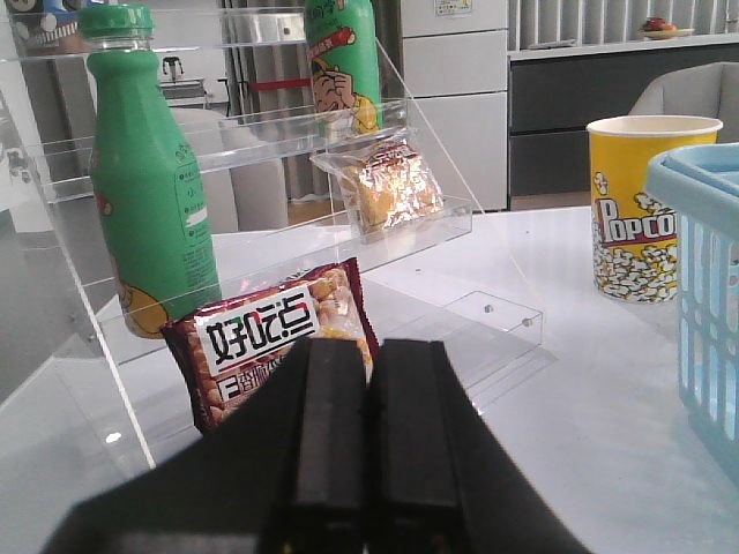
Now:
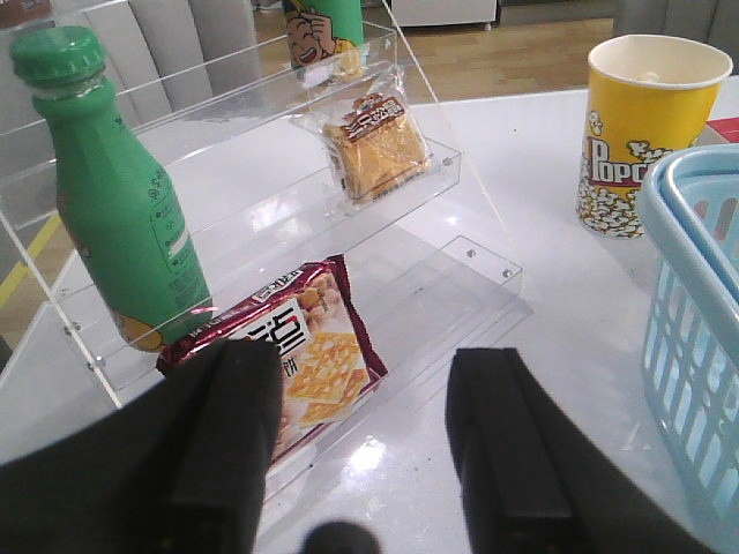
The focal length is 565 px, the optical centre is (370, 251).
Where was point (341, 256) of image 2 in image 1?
[354, 260]
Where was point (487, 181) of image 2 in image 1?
[503, 267]
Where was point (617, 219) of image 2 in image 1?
[636, 281]
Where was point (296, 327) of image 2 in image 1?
[305, 315]
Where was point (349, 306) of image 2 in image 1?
[361, 313]
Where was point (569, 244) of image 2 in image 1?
[590, 308]
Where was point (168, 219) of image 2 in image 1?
[189, 186]
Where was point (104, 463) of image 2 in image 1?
on the gripper
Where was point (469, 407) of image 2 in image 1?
on the gripper
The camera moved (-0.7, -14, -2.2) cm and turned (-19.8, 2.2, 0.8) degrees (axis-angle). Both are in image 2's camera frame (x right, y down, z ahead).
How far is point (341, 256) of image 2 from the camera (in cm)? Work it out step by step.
In image 1: (354, 260)
Lens distortion: small
With the camera's turn undone = (354, 260) rotated by (19.8, -2.2, -0.8) degrees = (329, 58)
Shift in y = 58 - 256 = -198 px
Pixels from centre = 58 - 251 = -193 px
Depth = (focal length * move down - pixels from centre * move ahead) / shift = (565 * (-14) - (-193) * (-2.2)) / (-198) = (-7910 - 424.6) / (-198) = -8334.6 / (-198) = 42.1 cm
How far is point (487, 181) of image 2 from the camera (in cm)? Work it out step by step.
In image 1: (503, 267)
Lens distortion: small
With the camera's turn undone = (503, 267) rotated by (19.8, -2.2, -0.8) degrees = (485, 64)
Shift in y = 64 - 181 = -117 px
Pixels from centre = 64 - 251 = -187 px
Depth = (focal length * move down - pixels from centre * move ahead) / shift = (565 * (-14) - (-187) * (-2.2)) / (-117) = (-7910 - 411.4) / (-117) = -8321.4 / (-117) = 71.1 cm
